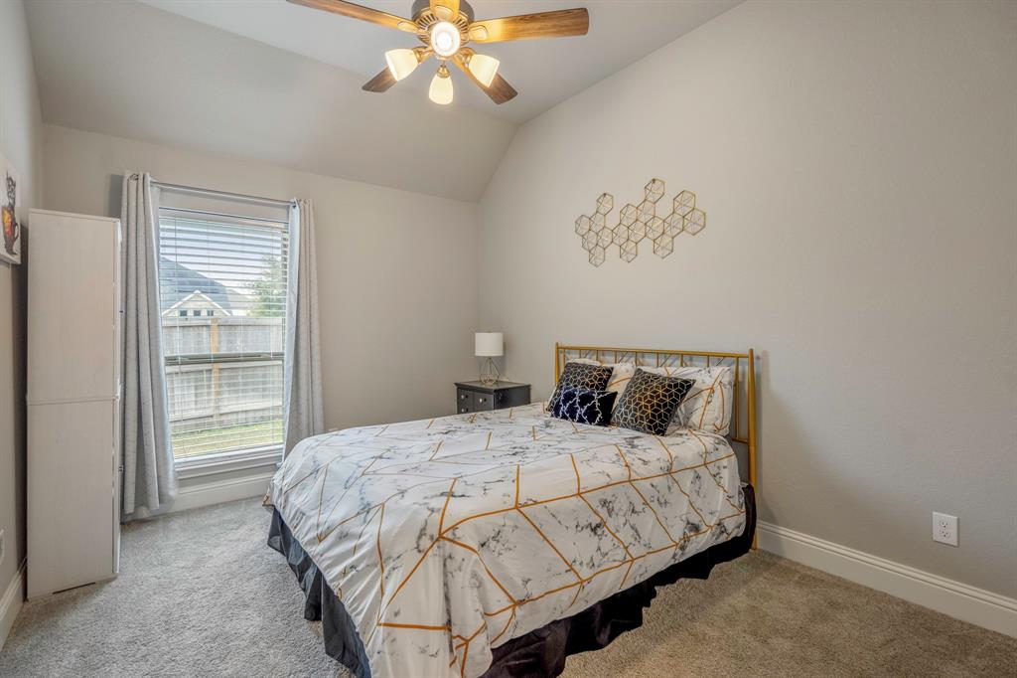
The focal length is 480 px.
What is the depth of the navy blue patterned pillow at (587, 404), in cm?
283.4
